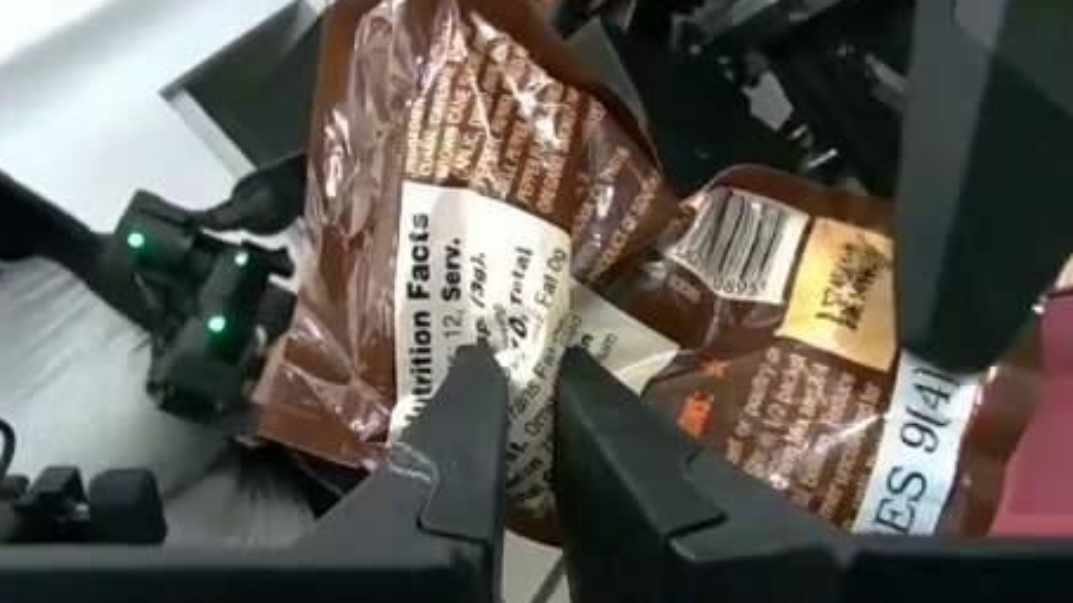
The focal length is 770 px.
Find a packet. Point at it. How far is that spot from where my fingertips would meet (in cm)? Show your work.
Where the fingertips would meet: pixel (537, 387), depth ~ 10.9 cm
Packet: pixel (502, 230), depth ~ 10.3 cm
Ahead = object depth - fingertip depth = 10.3 - 10.9 = -0.6 cm
Right of the fingertips ~ -0.5 cm
Down from the fingertips ~ -2.2 cm
Total distance = sqrt(ahead**2 + right**2 + down**2) = sqrt((-0.6)**2 + (-0.5)**2 + (-2.2)**2) = 2.3 cm
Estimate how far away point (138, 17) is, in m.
3.11
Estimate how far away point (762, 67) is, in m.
0.17
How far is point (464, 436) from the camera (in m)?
0.08
